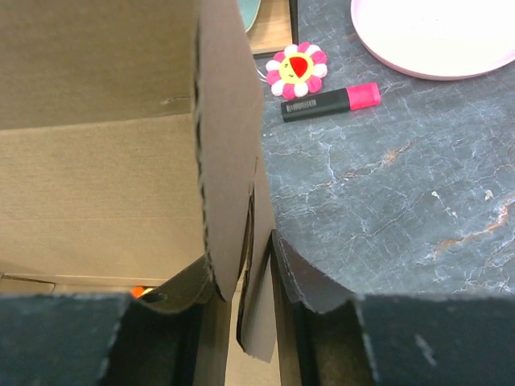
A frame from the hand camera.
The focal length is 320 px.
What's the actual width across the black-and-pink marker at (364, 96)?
Approx. 2.4 cm
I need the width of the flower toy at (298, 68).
Approx. 7.1 cm
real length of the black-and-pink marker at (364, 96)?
Approx. 10.6 cm
